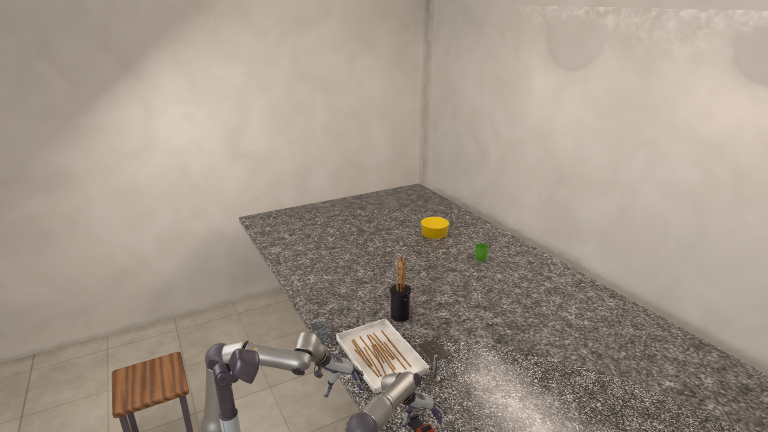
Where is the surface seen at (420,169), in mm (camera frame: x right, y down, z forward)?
(367, -468, 4775)

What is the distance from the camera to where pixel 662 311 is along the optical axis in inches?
108.63

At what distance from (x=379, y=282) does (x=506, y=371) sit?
37.97 inches

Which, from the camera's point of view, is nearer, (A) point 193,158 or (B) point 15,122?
(B) point 15,122

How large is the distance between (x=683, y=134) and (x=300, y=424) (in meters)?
2.785

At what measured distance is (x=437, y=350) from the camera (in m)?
2.271

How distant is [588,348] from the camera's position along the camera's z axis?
2302mm

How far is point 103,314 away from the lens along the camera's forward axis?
12.424 ft

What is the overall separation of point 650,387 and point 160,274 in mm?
3517

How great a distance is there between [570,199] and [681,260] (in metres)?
0.790

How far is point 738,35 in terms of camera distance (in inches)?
85.24

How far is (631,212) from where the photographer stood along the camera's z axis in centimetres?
281.5

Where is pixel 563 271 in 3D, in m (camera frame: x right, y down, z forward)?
(1.128, 0.349, 2.981)

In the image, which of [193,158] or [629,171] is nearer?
[629,171]

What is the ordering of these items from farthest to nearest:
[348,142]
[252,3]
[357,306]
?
[348,142]
[252,3]
[357,306]

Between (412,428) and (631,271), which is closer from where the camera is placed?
(412,428)

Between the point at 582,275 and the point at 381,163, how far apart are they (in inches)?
86.86

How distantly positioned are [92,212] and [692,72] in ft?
12.838

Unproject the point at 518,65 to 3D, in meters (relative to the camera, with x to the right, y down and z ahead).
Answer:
(0.960, -1.074, 3.386)

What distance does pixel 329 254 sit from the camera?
3.188 m

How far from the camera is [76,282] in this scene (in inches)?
142.01

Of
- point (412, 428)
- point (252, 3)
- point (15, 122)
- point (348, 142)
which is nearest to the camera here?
point (412, 428)

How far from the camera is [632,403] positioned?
1980 mm
